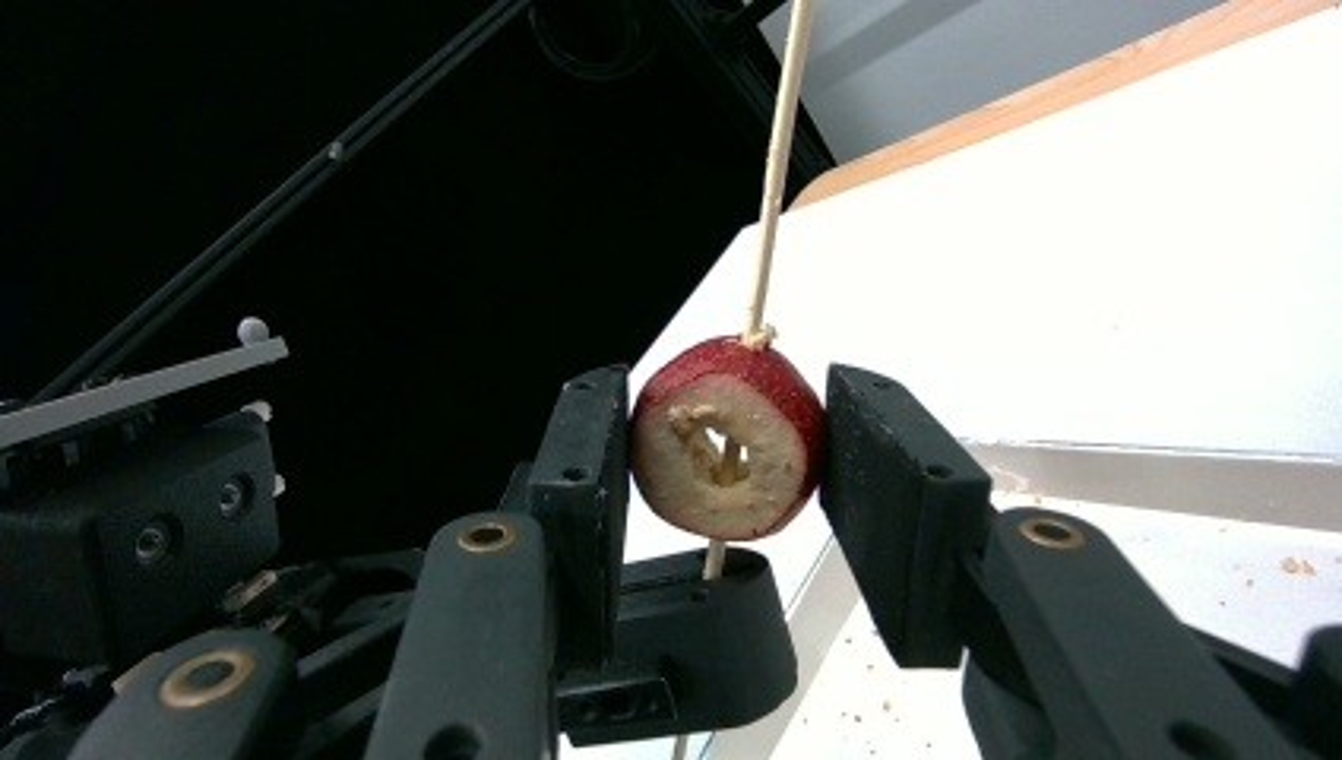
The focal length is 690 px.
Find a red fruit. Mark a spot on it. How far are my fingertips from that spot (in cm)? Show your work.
Where the fingertips would meet: pixel (724, 419), depth ≈ 11.2 cm
Red fruit: pixel (729, 391), depth ≈ 8.5 cm
Ahead = object depth − fingertip depth = 8.5 − 11.2 = -2.7 cm
Right of the fingertips ≈ -0.1 cm
Down from the fingertips ≈ -0.5 cm
Total distance = √(ahead² + right² + down²) = √((-2.7)² + (-0.1)² + (-0.5)²) = 2.7 cm
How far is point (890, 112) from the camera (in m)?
1.595
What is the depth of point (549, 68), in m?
1.394
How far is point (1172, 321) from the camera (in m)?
0.222
